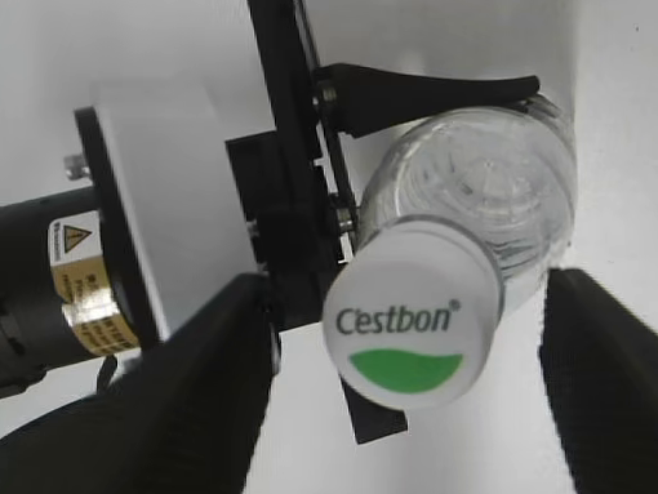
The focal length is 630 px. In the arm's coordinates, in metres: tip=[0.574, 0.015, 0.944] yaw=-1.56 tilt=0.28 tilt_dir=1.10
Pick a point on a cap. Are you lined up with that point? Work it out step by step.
Cap: at (412, 333)
Going straight down, the gripper lands at: (408, 318)
Error right in the image: about 0.002 m
Error up in the image: about 0.002 m
Image right, in the arm's axes = (cos(yaw), sin(yaw)) = (cos(-1.56), sin(-1.56)) = (0.011, -1.000)
Image up, in the arm's axes = (-sin(yaw), cos(yaw)) = (1.000, 0.011)
Move = error right * image right + error up * image up = 0.002 * (0.011, -1.000) + 0.002 * (1.000, 0.011) = (0.002, -0.002) m
New position = tip + move = (0.574, 0.015) + (0.002, -0.002) = (0.576, 0.013) m
Distance to move = sqrt(0.002^2 + (-0.002)^2) = 0.003 m
Lined up (within 0.02 m)? 0.003 < 0.02, so yes
